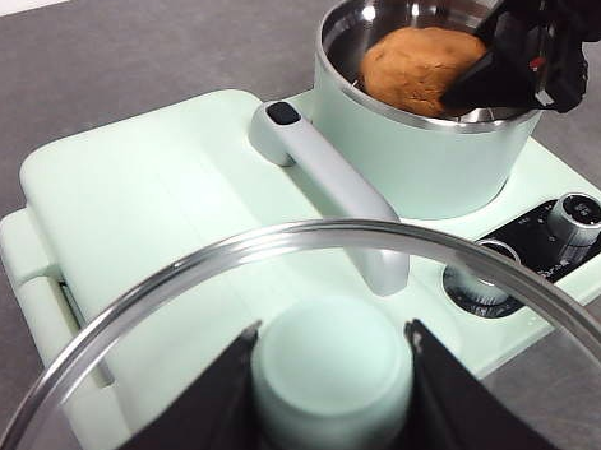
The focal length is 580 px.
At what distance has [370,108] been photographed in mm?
336

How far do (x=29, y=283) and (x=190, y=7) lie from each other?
423 mm

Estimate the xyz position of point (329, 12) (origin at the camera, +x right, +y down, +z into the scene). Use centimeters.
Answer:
(2.0, -14.4, 38.7)

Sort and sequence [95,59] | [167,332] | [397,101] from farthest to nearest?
1. [95,59]
2. [397,101]
3. [167,332]

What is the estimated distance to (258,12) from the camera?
64.7 cm

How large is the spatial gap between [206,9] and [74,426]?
1.629ft

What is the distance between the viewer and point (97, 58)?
574 millimetres

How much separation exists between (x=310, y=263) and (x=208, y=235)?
6.1 centimetres

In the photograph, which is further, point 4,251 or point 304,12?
point 304,12

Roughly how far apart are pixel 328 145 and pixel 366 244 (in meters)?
0.161

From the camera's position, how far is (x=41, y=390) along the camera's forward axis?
147 millimetres

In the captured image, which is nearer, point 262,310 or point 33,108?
point 262,310

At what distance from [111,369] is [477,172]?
9.33 inches

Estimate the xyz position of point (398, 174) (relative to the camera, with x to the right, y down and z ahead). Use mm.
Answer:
(62, -32, 359)

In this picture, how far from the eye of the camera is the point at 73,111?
52.2 centimetres

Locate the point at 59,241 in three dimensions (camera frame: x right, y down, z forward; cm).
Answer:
(-13.2, 0.9, 32.8)

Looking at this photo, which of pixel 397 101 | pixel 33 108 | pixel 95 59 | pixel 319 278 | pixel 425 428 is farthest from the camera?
pixel 95 59

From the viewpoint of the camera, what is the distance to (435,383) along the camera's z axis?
9.2 cm

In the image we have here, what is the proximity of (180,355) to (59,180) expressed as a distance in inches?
5.58

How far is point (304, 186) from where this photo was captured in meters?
0.360

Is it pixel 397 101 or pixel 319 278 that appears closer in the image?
pixel 319 278

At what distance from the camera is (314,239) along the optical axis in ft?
0.590

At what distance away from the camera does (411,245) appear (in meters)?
0.180
